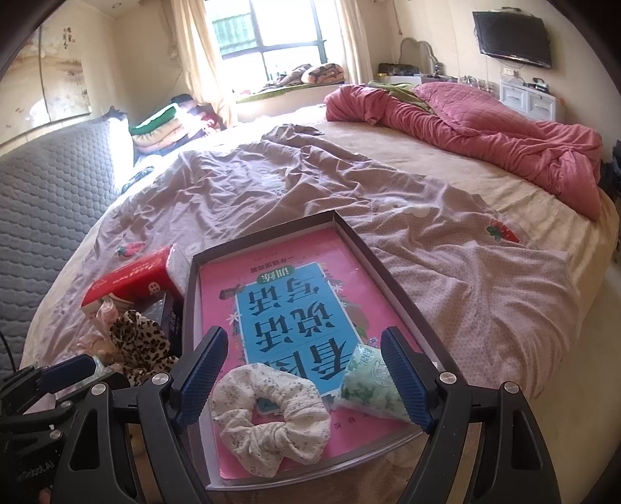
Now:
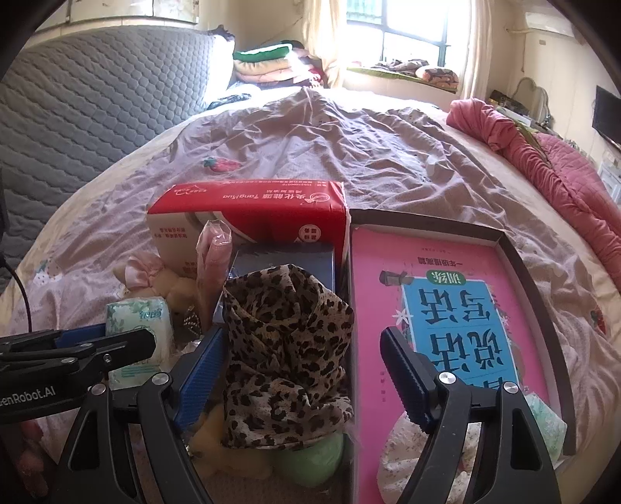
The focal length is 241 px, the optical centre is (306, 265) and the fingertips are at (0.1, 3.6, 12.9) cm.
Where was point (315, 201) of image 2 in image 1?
[152, 267]
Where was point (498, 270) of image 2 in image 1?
[336, 244]
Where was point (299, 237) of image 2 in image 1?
[151, 291]
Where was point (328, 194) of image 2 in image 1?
[161, 258]
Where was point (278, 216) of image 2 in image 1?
[136, 284]
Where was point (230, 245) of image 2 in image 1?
[114, 311]
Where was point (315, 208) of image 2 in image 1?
[150, 272]
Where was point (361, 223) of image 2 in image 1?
[205, 262]
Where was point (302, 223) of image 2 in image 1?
[148, 283]
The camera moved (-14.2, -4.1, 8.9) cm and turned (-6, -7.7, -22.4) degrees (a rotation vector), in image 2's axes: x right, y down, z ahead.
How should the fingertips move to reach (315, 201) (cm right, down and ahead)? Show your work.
Match in image 1: (152, 267)
Lens distortion: too large to triangulate
Depth: about 17.8 cm
Right of the camera = (x - centre x) * depth / focal length = (315 - 306) * 17.8 / 241 = 0.7 cm
Down from the camera = (y - centre y) * depth / focal length = (201 - 265) * 17.8 / 241 = -4.7 cm
From the fingertips = (right, down, depth) - fingertips = (0.7, -4.7, 17.8) - (0.1, 3.6, 12.9) = (0.6, -8.3, 4.9) cm
Between the fingers? no
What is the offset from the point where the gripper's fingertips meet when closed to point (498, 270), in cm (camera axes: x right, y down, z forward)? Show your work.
Match in image 1: (336, 244)
Lens distortion: too large to triangulate
Depth: about 22.8 cm
Right of the camera: about 24.0 cm
Down from the camera: about 0.6 cm
From the fingertips = (right, down, depth) - fingertips = (24.0, 0.6, 22.8) - (0.1, 3.6, 12.9) = (23.9, -3.0, 9.9) cm
Between the fingers? no
